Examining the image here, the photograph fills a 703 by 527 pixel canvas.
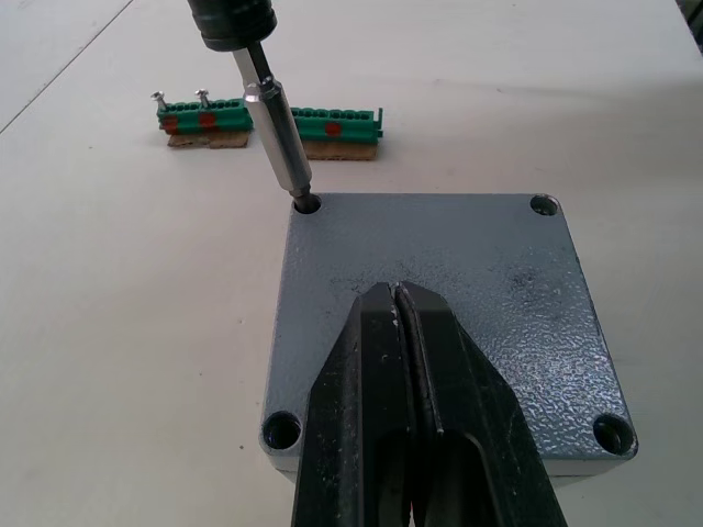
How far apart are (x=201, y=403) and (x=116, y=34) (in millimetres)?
263

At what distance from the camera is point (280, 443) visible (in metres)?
0.088

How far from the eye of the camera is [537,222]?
11.5cm

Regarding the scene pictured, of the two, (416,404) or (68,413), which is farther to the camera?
(68,413)

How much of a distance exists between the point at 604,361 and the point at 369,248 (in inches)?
2.35

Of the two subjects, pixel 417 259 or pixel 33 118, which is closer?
pixel 417 259

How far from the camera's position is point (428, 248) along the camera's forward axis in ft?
0.368

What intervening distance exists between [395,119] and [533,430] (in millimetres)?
166

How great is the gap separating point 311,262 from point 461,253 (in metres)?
0.039

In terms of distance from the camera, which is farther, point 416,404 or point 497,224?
point 497,224

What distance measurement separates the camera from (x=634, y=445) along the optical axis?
83 mm

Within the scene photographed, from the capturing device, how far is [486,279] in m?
0.107

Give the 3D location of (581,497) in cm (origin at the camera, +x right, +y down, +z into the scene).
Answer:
(6.0, 6.0, 11.0)

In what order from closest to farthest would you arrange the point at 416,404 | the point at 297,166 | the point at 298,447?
the point at 416,404 < the point at 298,447 < the point at 297,166

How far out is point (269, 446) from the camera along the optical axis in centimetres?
8.6

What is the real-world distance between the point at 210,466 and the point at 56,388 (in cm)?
5.9

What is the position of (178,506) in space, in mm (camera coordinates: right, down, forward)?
(-45, 64, 113)

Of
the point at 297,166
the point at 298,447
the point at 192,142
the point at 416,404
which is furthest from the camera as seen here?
the point at 192,142

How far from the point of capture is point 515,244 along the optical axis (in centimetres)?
11.2

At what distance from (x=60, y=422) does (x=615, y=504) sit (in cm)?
15.6

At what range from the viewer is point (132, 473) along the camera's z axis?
4.68 inches

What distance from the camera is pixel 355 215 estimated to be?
0.390 ft

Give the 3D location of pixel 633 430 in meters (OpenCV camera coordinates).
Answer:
(0.056, 0.033, 0.083)
